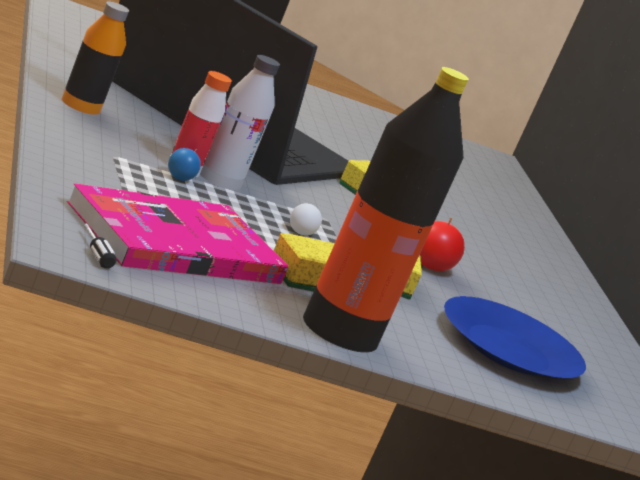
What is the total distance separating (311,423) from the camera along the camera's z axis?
130.62 inches

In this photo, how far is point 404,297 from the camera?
206.7 cm

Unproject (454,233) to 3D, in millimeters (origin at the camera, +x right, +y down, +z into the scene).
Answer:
(167, -8, 2174)

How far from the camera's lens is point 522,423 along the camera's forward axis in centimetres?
188.5

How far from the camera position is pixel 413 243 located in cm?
182.5

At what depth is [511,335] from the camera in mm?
2083

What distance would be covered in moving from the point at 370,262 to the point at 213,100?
0.403 meters

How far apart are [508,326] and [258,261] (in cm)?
35.2

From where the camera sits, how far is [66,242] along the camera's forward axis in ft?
5.983

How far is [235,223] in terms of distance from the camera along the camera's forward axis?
2002 millimetres

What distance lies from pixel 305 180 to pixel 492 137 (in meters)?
3.335

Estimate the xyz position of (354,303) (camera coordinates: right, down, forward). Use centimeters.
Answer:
(3.6, 6.7, 183.9)

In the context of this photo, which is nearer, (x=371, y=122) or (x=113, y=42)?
(x=113, y=42)

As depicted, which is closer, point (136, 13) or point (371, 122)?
point (136, 13)

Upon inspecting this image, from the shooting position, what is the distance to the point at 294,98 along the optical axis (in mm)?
2196

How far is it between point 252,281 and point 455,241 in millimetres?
345

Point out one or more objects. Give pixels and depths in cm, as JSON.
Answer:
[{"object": "book", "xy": [176, 235], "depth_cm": 189.6}, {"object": "screwdriver", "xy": [102, 251], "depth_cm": 179.7}]

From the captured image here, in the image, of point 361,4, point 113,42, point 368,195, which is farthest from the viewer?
point 361,4
